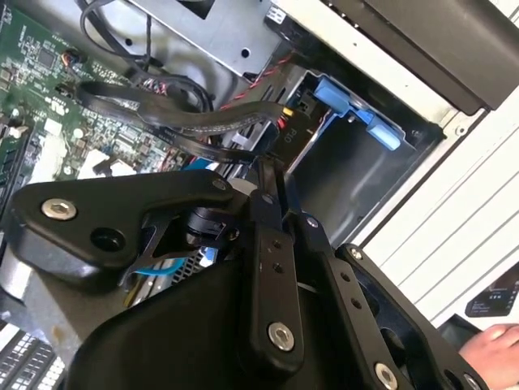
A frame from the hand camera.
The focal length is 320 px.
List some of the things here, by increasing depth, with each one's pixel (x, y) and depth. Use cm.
black electronic device: [276, 308]; 7.4 cm
green circuit board: [52, 137]; 29.2 cm
black electronic device: [498, 300]; 53.2 cm

